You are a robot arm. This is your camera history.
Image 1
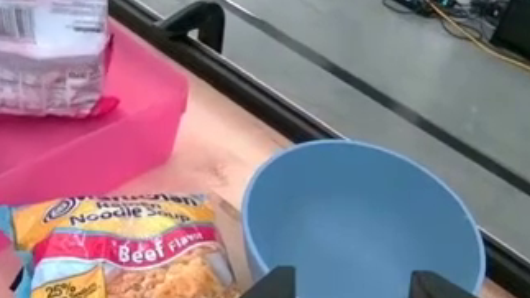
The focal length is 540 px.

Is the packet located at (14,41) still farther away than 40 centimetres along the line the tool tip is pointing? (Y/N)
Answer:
N
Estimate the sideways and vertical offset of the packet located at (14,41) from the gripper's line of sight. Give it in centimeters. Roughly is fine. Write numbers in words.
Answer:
left: twenty-one centimetres, up: three centimetres
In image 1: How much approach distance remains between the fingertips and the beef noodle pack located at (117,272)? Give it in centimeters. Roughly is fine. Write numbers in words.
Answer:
sixteen centimetres
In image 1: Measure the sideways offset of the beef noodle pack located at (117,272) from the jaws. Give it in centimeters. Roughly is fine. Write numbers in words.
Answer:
left: eleven centimetres
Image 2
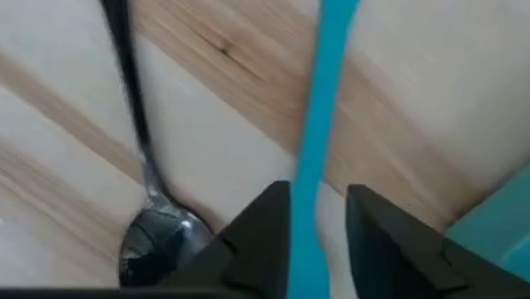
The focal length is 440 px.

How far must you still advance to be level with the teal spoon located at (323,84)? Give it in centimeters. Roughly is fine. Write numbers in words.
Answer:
five centimetres
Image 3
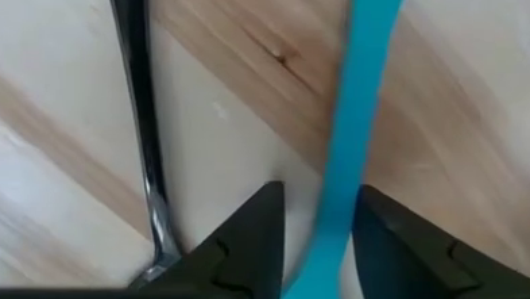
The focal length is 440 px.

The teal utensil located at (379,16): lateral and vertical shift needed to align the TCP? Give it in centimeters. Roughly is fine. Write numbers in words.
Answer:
right: one centimetre, up: four centimetres
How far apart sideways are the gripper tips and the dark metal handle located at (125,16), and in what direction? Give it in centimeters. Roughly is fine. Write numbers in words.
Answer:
left: four centimetres
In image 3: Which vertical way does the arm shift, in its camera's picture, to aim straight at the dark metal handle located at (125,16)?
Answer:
up
